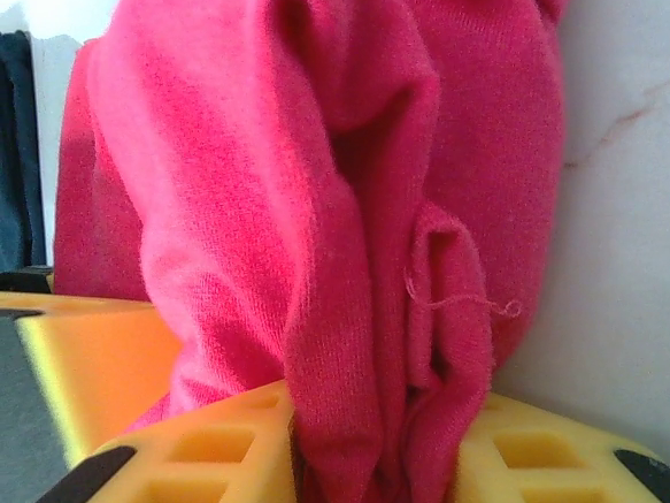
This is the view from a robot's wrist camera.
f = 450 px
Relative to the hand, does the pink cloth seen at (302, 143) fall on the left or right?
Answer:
Confirmed: left.
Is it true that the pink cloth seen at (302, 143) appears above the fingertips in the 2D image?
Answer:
Yes.
